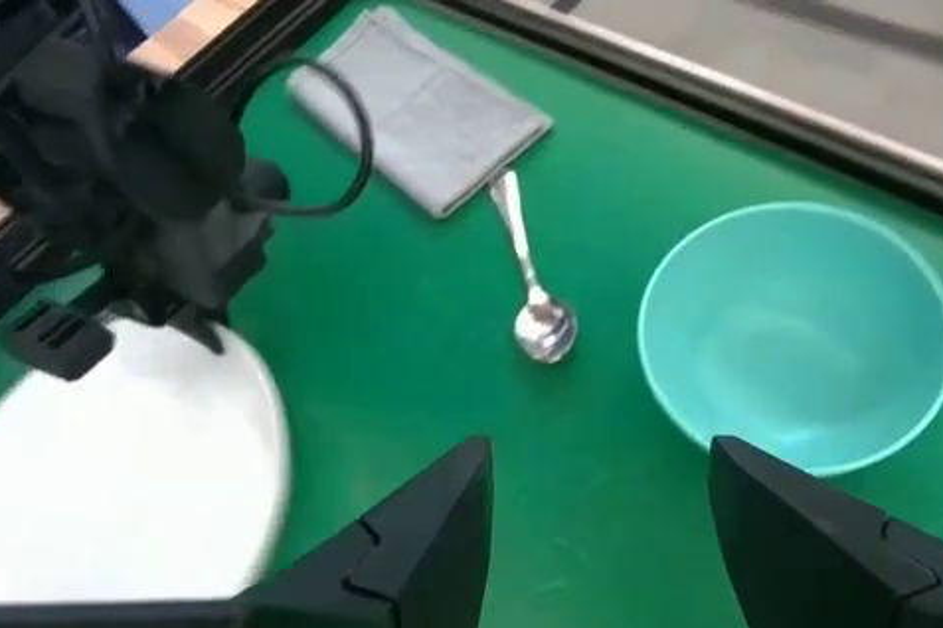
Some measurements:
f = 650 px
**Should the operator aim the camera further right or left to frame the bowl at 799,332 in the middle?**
Right.

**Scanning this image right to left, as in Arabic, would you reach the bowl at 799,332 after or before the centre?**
Before.

